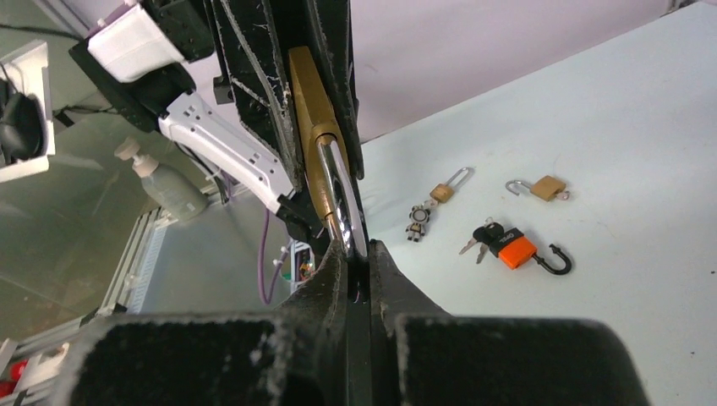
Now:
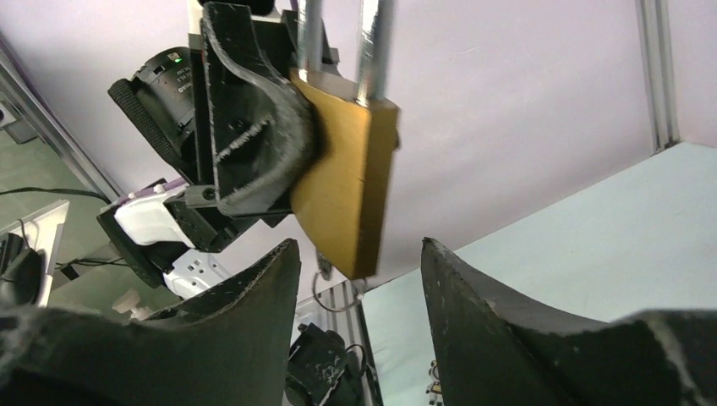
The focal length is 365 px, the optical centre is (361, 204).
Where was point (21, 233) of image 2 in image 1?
[4, 76]
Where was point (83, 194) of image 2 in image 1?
[56, 34]
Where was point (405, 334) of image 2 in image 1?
[391, 184]
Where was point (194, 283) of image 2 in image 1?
[192, 129]
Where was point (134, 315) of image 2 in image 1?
[136, 162]
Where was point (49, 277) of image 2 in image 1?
[49, 122]
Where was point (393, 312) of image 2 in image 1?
[381, 165]
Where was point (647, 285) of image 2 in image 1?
[613, 148]
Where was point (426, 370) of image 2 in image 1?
[407, 214]
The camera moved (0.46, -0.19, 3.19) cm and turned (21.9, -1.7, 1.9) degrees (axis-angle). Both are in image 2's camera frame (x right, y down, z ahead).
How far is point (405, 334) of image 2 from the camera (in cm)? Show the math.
Same point in image 1: (391, 184)
Lens distortion: small
Corrected for the turn = (391, 184) rotated by (-21.9, 1.7, -1.9) degrees = (406, 327)
Shift in y = 327 - 334 = -7 px, too small to triangulate
Depth by eye ≈ 59.4 cm
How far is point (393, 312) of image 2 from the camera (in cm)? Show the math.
Same point in image 1: (381, 165)
Lens distortion: small
Corrected for the turn = (381, 165) rotated by (-21.9, 1.7, -1.9) degrees = (394, 306)
Shift in y = 306 - 312 = -6 px, too small to triangulate
Depth by eye ≈ 65.1 cm
